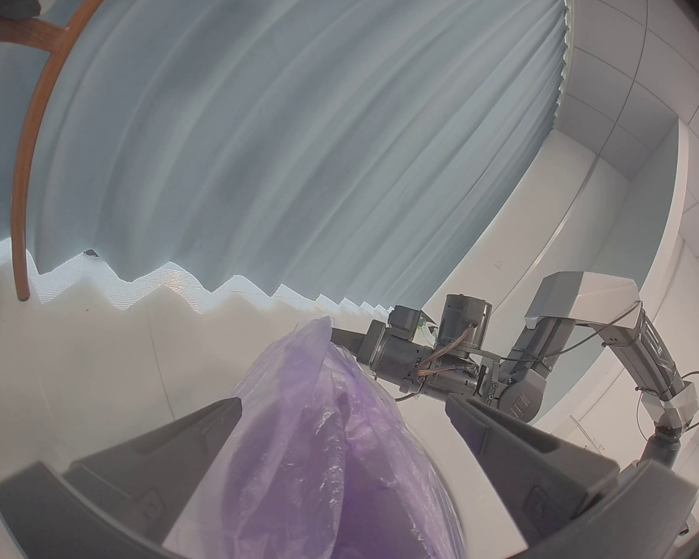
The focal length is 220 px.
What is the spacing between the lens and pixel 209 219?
1.435ft

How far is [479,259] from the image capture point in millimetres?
2051

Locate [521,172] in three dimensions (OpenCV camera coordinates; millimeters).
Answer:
(1671, -1045, 1711)

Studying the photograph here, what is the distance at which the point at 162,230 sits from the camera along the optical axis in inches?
14.00

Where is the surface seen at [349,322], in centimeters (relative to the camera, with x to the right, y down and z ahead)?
(0.2, 19.6, 99.4)

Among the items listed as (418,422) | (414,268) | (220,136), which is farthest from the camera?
(414,268)

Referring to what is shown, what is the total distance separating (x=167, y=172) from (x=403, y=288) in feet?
4.63

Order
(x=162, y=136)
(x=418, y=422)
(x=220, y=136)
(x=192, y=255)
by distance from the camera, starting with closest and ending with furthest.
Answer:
1. (x=162, y=136)
2. (x=220, y=136)
3. (x=192, y=255)
4. (x=418, y=422)

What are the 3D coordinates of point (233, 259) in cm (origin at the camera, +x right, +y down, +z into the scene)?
(-29.1, -5.2, 51.6)

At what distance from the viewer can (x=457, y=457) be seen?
565mm

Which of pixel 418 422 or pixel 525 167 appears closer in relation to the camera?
pixel 418 422

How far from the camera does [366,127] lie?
0.55m

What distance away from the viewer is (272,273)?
2.237 feet

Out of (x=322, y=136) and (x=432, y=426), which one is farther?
(x=432, y=426)

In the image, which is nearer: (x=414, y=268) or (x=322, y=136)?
(x=322, y=136)

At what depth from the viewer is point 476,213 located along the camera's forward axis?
4.902ft

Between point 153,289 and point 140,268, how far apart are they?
70 mm

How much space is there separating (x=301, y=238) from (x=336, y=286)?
329 millimetres

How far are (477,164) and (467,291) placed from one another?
1.38 m

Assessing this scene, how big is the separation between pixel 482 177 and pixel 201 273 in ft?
4.93

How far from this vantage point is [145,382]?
24.3cm

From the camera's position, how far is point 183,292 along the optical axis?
0.47 m

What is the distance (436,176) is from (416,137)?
0.26m
